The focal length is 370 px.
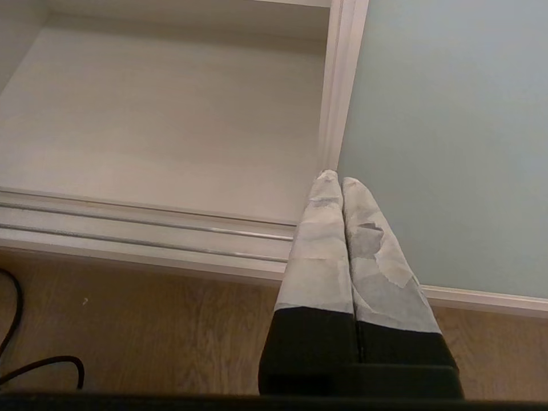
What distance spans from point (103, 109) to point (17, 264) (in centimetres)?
35.5

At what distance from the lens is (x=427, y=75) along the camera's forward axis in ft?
0.717

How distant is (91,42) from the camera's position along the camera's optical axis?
906 mm

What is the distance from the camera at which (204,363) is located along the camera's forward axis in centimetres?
66.7

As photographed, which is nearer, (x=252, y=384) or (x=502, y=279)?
(x=502, y=279)

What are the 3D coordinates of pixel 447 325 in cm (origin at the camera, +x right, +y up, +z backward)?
(33.0, -22.8, -66.7)

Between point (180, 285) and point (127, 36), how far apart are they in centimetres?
61.4

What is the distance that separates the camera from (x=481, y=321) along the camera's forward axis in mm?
673

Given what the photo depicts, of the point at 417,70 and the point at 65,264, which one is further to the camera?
the point at 65,264

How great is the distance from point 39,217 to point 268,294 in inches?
17.99

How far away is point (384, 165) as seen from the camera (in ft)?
1.018

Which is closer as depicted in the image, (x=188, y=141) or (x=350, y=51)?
(x=350, y=51)

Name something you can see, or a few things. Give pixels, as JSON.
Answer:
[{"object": "sliding wardrobe door", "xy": [507, 143]}]

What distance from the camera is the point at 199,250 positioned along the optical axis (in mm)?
686

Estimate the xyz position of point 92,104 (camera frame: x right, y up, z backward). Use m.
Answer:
(-0.389, 0.217, -0.825)

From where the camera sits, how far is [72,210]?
73.0cm

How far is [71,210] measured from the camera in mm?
730

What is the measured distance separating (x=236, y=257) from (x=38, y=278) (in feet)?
1.302
